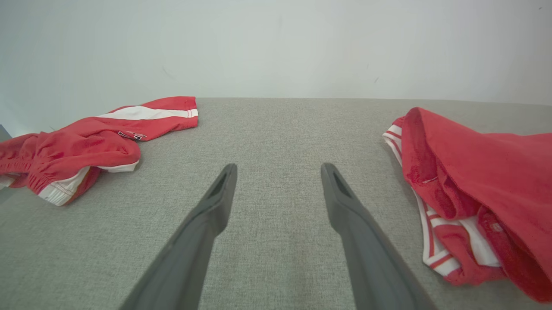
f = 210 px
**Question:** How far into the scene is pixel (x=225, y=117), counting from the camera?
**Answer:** Estimated at 346 millimeters.

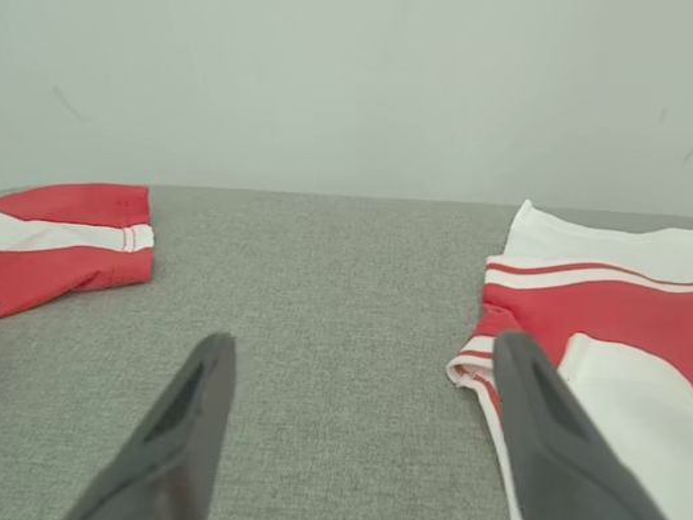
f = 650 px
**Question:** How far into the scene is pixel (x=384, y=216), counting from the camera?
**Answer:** Estimated at 418 millimeters.

